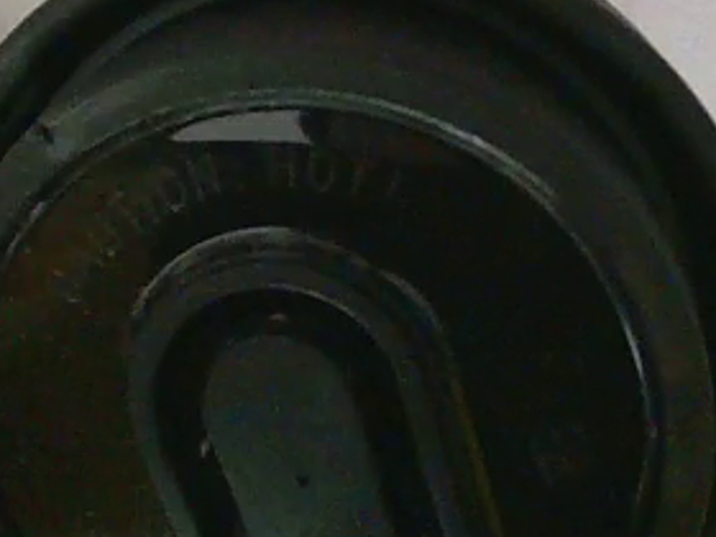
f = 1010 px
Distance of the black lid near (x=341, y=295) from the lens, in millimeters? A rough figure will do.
81 mm

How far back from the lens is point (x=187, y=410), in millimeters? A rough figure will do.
88 mm

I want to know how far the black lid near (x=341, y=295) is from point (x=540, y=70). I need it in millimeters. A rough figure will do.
25 mm

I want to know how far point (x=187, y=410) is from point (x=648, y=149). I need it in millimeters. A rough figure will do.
46 mm

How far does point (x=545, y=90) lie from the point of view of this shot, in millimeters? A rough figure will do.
81 mm

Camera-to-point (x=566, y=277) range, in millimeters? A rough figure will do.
82 mm

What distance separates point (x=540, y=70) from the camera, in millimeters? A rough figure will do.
83 mm

